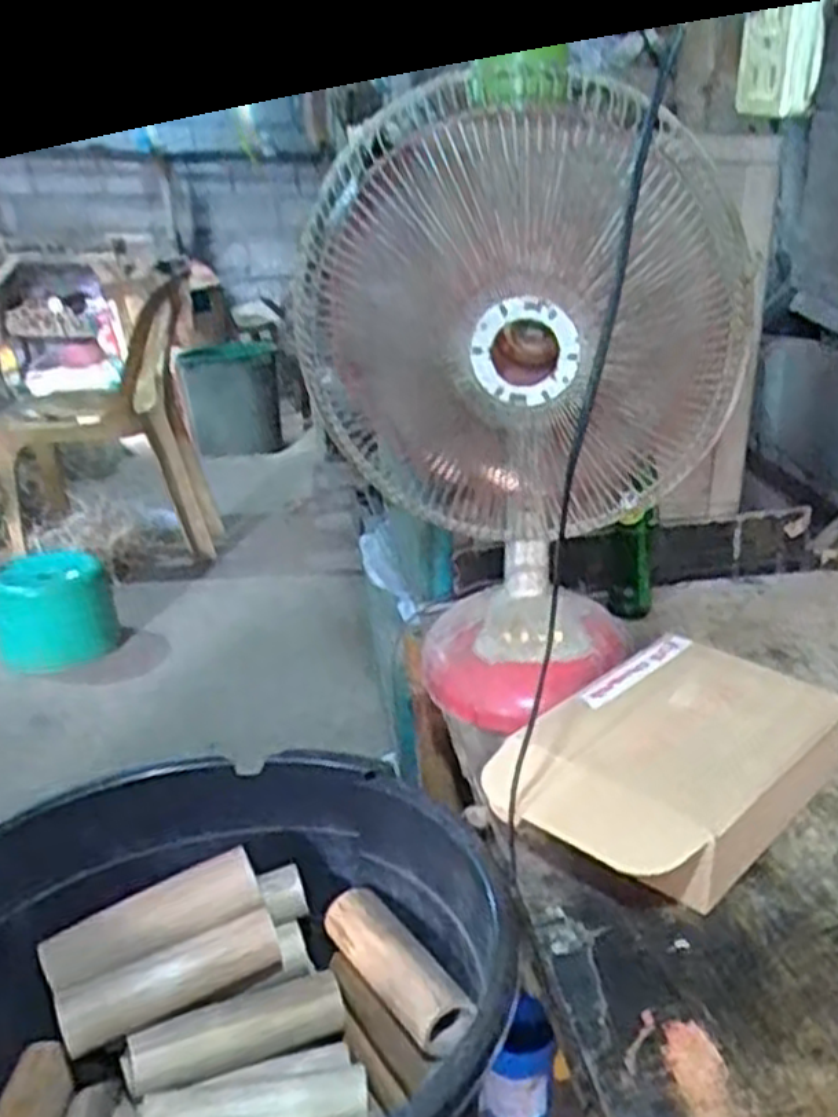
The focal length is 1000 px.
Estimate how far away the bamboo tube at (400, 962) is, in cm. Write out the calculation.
Edge pixels: (339, 895), (458, 1040)
Actual size ≈ 16.3 cm
Size in pixels = sqrt((458 - 339)^2 + (1040 - 895)^2) = 188 px
Distance = focal length * actual size / size in pixels = 1000 * 16.3 / 188 = 86.7 cm
